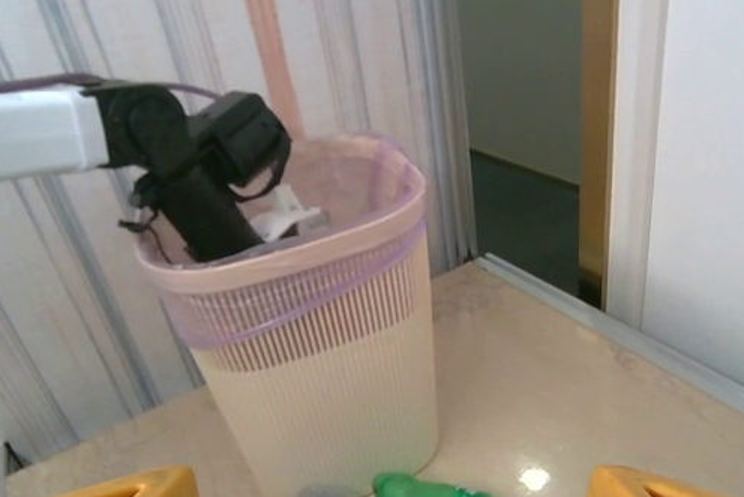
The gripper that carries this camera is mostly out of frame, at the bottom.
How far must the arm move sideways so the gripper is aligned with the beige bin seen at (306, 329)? Left by 0.070 metres
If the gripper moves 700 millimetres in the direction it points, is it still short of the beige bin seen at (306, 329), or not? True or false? False
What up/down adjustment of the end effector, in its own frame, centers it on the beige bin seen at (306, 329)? Down by 0.176 metres
